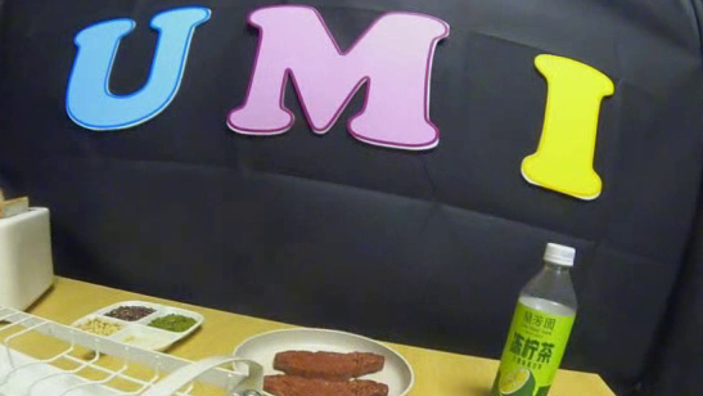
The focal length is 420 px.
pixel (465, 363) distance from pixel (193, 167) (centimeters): 56.5
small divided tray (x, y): (139, 324)
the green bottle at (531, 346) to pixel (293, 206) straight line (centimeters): 44.8
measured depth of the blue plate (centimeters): Not in this picture.
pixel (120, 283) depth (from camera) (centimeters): 69.7
